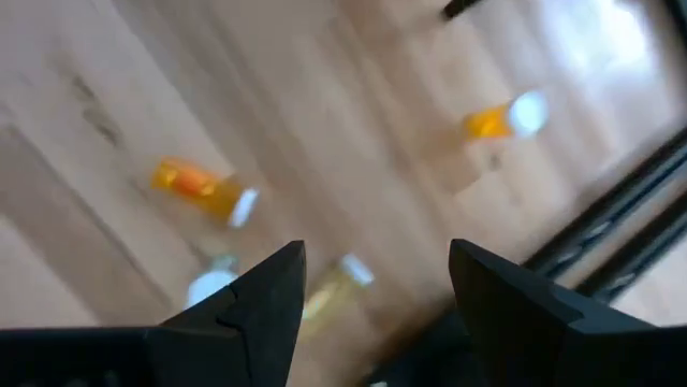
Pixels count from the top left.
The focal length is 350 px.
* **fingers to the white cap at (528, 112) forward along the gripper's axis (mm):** 134
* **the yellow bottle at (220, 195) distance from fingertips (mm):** 174
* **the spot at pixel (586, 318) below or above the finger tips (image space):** below
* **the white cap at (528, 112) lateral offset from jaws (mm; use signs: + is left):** -106
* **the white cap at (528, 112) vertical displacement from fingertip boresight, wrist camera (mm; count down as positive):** -26
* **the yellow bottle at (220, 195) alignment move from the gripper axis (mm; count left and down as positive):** (103, 32)
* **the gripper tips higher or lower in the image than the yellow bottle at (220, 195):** lower
